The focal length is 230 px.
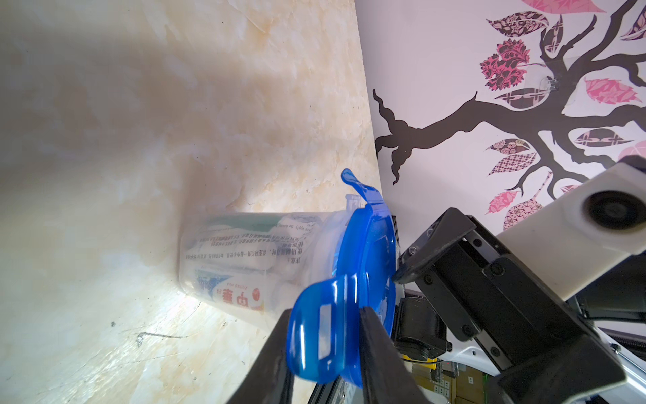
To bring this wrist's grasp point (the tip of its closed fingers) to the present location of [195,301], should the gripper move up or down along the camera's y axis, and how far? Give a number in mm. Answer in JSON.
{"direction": "down", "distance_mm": 32}

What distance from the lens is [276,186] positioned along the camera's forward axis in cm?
26.8

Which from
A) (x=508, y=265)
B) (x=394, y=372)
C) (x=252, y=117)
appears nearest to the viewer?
(x=394, y=372)

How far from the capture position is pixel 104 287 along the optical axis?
137mm

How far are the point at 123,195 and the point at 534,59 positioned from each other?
0.678m

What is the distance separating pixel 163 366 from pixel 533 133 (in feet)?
2.310

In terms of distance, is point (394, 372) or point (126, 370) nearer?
point (394, 372)

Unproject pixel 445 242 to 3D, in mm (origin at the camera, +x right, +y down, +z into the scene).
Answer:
(81, 31, 152)

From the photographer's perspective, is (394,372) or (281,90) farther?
(281,90)

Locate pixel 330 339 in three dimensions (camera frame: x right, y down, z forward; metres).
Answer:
(0.002, 0.048, 0.079)

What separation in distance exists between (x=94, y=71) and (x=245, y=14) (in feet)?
0.502

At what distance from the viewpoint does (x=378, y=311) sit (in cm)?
12.6

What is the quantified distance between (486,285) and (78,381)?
0.861 feet

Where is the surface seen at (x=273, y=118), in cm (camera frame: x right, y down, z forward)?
(-6.1, -8.3, 26.6)

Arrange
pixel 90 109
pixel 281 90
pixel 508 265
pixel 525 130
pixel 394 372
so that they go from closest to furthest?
pixel 394 372 < pixel 90 109 < pixel 508 265 < pixel 281 90 < pixel 525 130

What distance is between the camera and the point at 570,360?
4.63 inches

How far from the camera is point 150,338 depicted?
0.157 meters

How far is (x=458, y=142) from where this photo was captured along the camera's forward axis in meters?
0.569

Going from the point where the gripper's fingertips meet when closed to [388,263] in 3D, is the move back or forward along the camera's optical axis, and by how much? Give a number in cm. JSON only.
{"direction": "forward", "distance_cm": 5.1}

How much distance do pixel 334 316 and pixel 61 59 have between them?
0.620ft

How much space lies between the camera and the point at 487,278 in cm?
16.4

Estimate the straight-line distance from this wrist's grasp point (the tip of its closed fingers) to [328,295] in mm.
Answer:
22

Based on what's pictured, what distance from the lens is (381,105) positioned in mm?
623

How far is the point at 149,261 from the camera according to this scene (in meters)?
0.157

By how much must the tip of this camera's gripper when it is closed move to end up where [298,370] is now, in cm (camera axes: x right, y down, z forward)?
(-0.8, 0.0, -2.6)

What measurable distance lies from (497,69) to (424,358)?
55.5cm

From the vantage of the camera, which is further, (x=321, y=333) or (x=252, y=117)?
(x=252, y=117)
